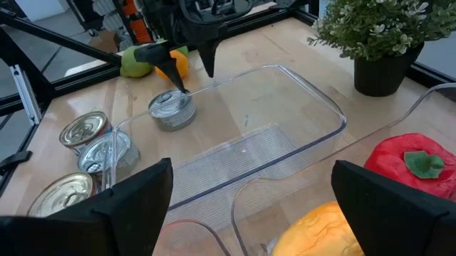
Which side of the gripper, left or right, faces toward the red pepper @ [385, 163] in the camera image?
right
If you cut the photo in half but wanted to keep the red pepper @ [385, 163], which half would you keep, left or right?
right
